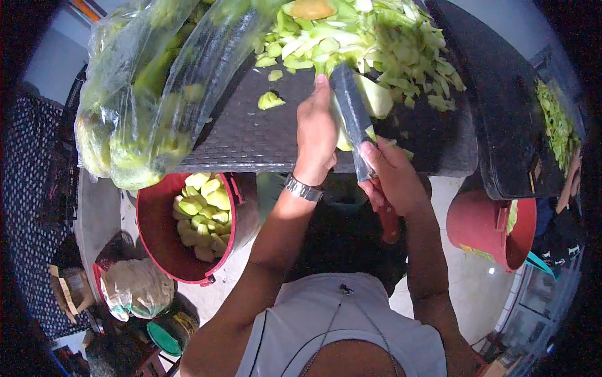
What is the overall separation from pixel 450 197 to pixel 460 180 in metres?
0.151

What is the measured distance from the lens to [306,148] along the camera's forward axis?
0.824 ft

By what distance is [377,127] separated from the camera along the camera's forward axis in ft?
1.026

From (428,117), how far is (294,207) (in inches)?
12.50

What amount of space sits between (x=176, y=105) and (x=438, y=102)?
0.492 meters

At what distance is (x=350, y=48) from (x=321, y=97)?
183 millimetres

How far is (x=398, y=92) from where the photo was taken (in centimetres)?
31.0

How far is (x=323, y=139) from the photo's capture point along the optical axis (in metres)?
0.237

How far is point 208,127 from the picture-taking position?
1.122 feet

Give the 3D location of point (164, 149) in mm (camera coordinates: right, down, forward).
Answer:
(-209, -59, 243)

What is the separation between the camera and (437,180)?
992 mm

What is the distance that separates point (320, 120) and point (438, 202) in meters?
1.143

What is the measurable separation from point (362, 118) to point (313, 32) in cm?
20.9

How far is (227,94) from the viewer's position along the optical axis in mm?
342

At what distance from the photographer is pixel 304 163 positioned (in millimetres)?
257

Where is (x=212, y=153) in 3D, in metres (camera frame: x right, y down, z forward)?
(-0.166, -0.065, 0.340)

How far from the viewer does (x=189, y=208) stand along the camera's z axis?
27.82 inches

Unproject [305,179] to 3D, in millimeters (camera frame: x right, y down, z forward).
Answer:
(8, -11, 264)
